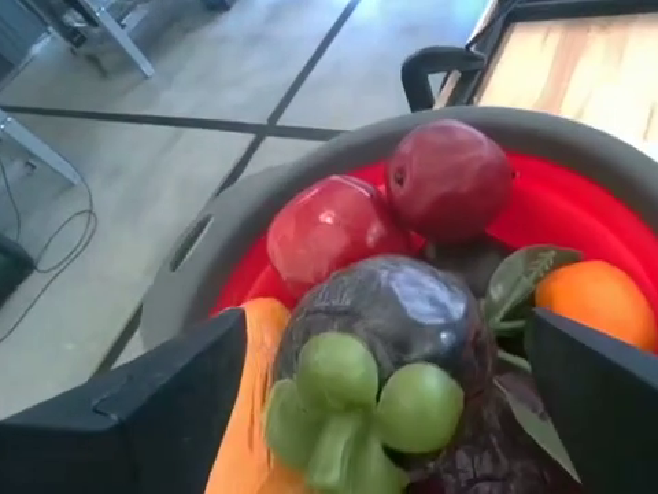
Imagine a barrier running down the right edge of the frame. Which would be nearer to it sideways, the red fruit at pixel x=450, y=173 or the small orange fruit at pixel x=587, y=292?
The small orange fruit.
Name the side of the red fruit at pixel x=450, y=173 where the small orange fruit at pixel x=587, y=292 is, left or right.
Right.
